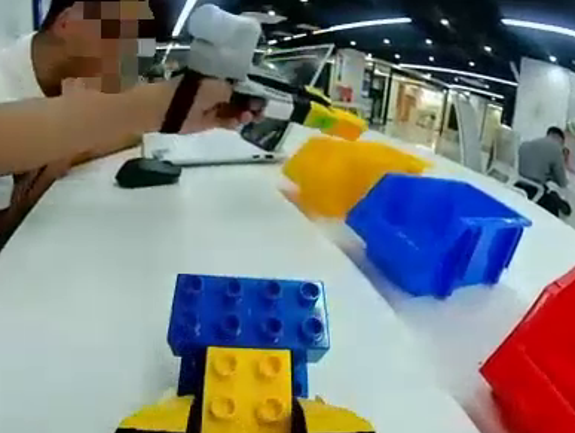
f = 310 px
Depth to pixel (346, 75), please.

502.5 cm

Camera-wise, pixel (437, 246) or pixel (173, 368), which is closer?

Pixel (173, 368)

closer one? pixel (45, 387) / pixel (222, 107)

Pixel (45, 387)

